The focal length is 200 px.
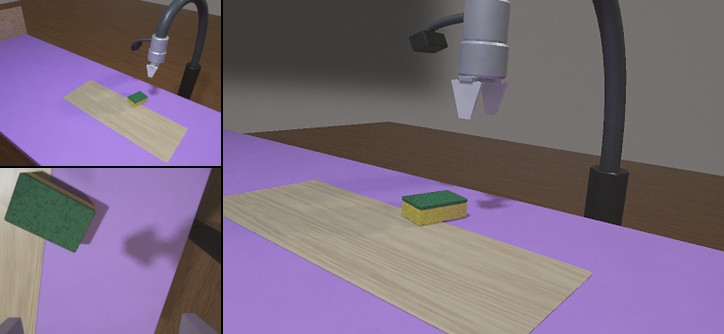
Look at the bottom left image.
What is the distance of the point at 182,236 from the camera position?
0.268 m

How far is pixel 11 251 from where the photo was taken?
0.264m

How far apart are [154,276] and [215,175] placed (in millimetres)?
774

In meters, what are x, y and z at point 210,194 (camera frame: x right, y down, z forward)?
(0.437, -0.245, 0.895)

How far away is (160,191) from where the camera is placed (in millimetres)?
245

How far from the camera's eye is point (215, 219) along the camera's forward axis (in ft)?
3.076

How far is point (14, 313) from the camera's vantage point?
0.302 meters

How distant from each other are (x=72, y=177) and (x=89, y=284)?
146mm

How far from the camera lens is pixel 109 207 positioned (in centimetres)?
24.9

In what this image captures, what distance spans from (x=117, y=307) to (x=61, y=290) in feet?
0.294

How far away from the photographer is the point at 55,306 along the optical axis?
302 mm

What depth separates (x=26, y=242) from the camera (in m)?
0.260

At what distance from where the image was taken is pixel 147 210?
0.831ft

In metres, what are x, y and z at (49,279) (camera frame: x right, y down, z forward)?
(-0.088, 0.040, 0.283)

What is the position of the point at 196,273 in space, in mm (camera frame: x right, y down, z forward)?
(445, 117, 1043)

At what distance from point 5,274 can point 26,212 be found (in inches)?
4.38

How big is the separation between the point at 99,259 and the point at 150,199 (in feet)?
0.335
